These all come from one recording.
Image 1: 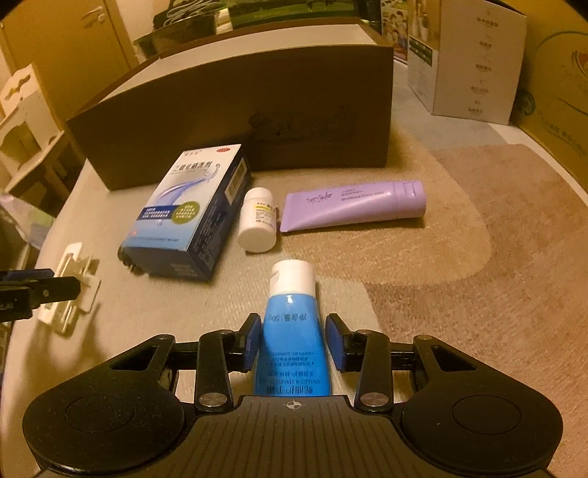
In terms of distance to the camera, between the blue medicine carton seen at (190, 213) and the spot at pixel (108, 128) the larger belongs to the spot at pixel (108, 128).
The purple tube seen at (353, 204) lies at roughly 0.193 m from the camera.
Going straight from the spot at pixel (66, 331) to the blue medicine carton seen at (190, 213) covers 0.173 m.
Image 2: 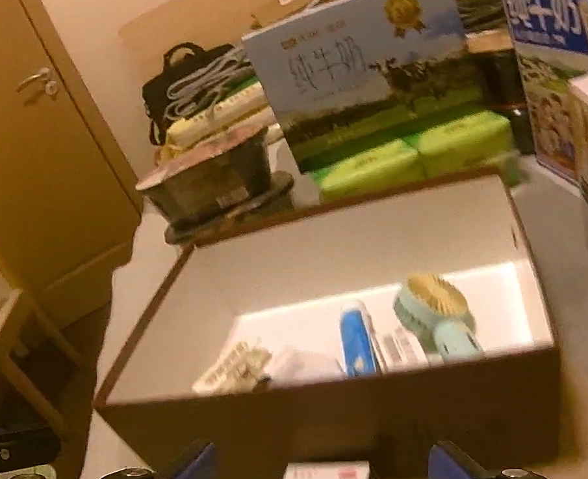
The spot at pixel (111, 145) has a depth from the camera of 1.798 m.
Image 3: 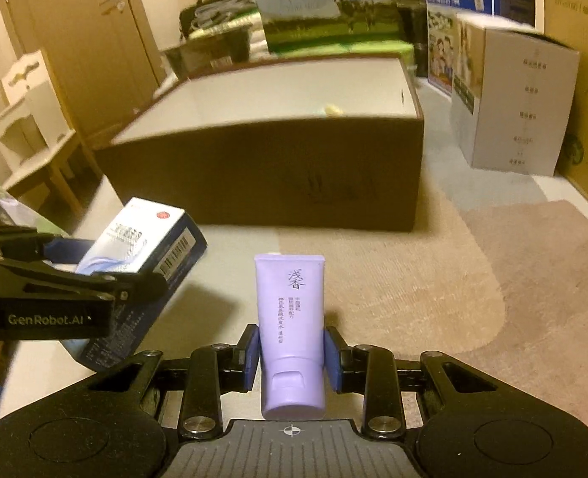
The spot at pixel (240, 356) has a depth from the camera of 0.099 m.
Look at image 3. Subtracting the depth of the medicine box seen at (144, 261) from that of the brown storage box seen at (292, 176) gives 0.100 m.
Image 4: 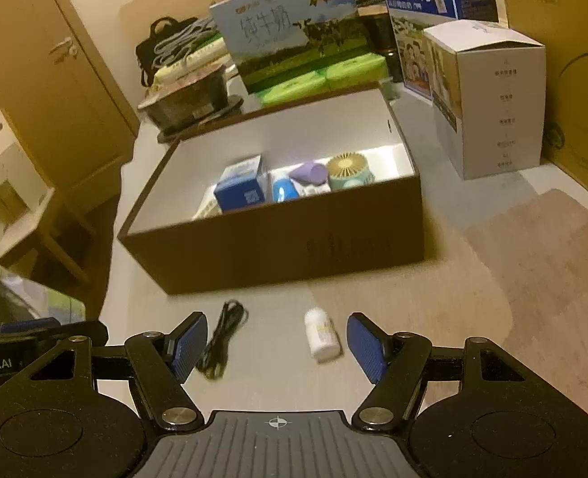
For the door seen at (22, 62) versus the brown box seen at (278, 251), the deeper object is the door.
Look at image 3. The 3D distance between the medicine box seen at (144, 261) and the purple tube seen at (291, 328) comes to 0.102 m.
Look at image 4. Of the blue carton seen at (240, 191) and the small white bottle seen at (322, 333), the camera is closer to the small white bottle.
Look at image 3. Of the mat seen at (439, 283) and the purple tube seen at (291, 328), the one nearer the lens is the purple tube.
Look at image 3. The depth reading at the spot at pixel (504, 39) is 0.227 m.
